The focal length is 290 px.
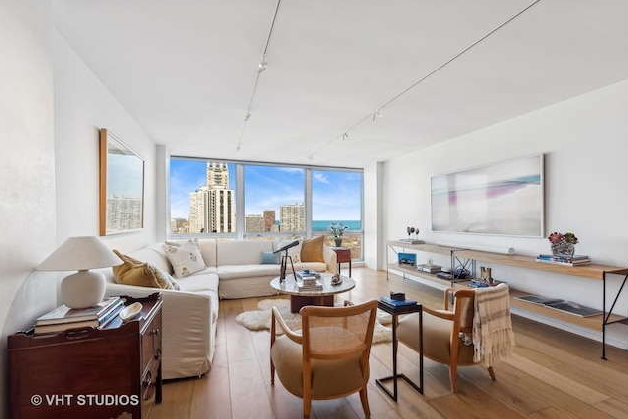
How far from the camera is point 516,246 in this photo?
3580 mm

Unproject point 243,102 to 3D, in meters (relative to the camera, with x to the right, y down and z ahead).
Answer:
(-0.74, -1.12, 3.05)

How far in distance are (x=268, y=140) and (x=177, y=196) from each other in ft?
8.22

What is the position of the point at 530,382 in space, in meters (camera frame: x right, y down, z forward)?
(1.61, 1.29, 2.15)

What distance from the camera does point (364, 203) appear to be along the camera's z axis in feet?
22.7

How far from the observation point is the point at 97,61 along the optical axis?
2242 millimetres

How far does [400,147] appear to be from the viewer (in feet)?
16.6

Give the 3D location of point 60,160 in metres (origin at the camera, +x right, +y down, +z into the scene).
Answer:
(-1.66, -0.32, 1.90)

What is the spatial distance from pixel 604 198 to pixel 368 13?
2.88 metres

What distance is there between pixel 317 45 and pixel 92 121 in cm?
194

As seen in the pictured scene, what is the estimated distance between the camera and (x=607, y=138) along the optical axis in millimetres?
2772

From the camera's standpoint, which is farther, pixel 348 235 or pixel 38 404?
pixel 348 235

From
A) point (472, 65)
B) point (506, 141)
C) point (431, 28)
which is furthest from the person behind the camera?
point (506, 141)

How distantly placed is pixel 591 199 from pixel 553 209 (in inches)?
14.1

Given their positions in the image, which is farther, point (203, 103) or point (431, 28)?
point (203, 103)

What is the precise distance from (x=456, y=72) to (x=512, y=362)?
8.19 feet

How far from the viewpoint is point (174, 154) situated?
18.1 feet

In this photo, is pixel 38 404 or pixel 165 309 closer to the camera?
pixel 38 404

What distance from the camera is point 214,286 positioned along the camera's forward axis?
3495 millimetres

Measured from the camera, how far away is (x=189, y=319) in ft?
7.31

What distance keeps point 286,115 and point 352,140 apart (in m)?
1.48

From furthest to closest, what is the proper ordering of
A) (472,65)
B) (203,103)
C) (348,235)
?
1. (348,235)
2. (203,103)
3. (472,65)

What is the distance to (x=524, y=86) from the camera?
8.92 ft
